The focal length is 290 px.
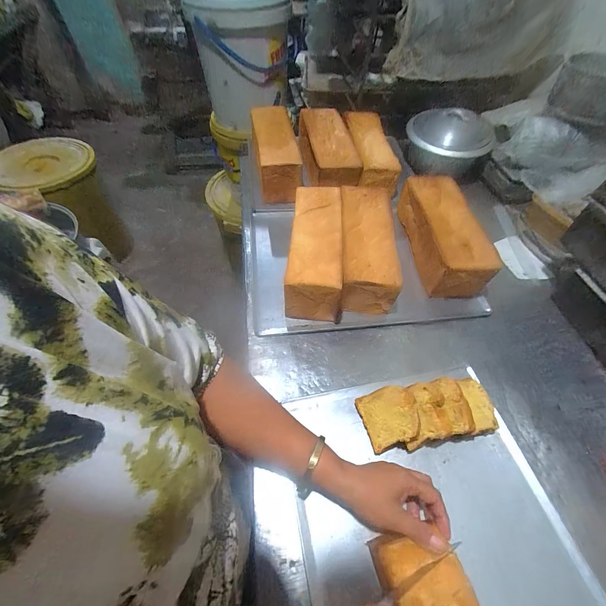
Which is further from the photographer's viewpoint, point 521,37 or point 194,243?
point 194,243

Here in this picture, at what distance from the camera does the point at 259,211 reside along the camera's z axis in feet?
2.38

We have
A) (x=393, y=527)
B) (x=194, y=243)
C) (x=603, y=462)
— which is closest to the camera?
(x=393, y=527)

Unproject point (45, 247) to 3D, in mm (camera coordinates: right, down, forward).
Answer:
(-154, -33, 176)

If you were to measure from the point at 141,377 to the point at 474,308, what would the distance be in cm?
57.5

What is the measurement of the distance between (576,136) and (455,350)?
0.54m

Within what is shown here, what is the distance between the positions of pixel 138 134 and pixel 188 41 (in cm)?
124.2

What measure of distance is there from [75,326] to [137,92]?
8.279 feet

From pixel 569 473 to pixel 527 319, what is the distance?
260mm

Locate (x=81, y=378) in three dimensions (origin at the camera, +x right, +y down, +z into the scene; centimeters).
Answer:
(-12.5, 4.3, 16.6)

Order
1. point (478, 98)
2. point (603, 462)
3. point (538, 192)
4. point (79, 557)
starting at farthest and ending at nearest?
point (478, 98) → point (538, 192) → point (603, 462) → point (79, 557)

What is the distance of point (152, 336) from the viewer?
25.0 centimetres

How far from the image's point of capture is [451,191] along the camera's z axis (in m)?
0.63

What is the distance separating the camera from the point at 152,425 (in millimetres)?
196

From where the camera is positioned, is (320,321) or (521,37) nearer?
(320,321)

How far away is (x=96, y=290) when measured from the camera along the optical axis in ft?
0.65

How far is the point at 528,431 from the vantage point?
449 millimetres

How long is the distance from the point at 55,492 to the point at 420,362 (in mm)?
479

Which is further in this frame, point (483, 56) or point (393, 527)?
point (483, 56)

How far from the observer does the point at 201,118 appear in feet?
5.34

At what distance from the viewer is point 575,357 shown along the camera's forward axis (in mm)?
521

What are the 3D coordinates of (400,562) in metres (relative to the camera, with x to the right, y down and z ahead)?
(0.102, 0.273, 0.309)

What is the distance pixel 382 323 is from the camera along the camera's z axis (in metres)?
0.54
